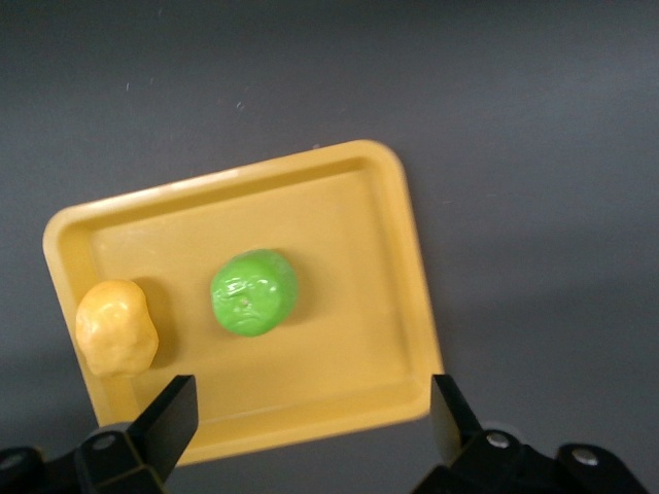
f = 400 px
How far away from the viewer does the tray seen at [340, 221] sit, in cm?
38.0
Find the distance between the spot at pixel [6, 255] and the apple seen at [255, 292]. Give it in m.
0.269
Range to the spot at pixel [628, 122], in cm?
37.2
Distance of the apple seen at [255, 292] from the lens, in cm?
31.2
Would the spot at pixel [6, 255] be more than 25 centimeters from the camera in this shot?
yes
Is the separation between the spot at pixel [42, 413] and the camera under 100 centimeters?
yes
